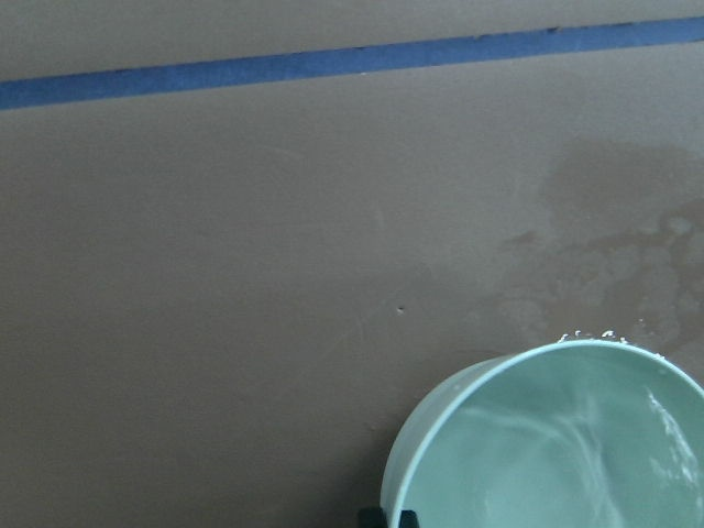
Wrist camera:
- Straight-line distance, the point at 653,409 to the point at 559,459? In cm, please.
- approximately 3.9cm
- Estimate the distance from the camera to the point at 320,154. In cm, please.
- approximately 18.9cm
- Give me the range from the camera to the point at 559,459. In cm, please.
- approximately 19.7cm
